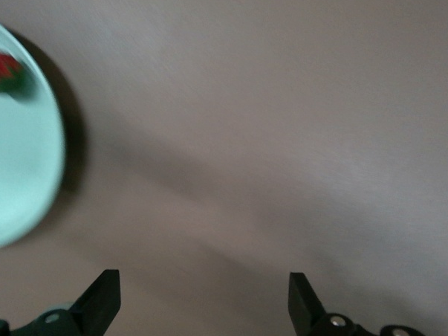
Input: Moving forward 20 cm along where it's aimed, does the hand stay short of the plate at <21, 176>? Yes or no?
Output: no
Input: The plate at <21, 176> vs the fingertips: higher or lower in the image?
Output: higher
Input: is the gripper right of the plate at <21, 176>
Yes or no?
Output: yes
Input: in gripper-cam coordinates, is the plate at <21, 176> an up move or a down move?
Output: up
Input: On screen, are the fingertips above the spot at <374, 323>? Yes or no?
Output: yes
